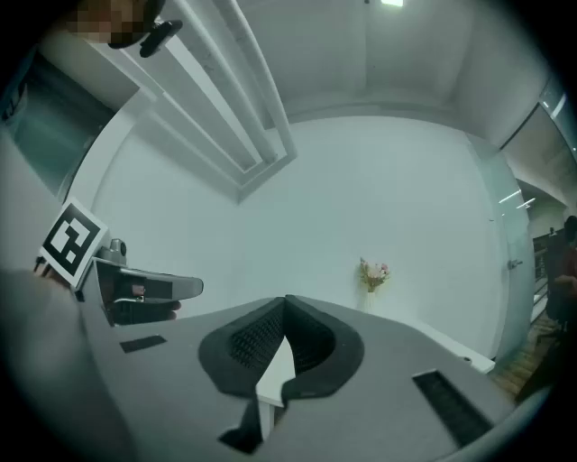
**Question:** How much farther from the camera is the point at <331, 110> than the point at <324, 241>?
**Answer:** 43.4 centimeters

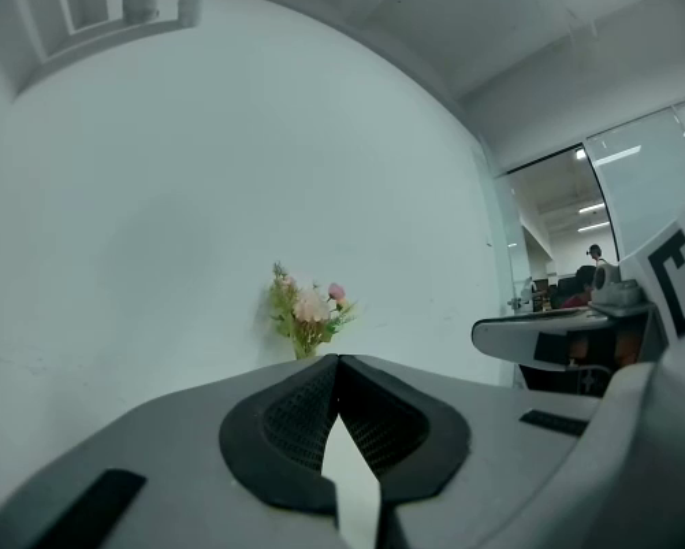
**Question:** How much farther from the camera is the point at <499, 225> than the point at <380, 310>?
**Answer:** 74.9 centimeters

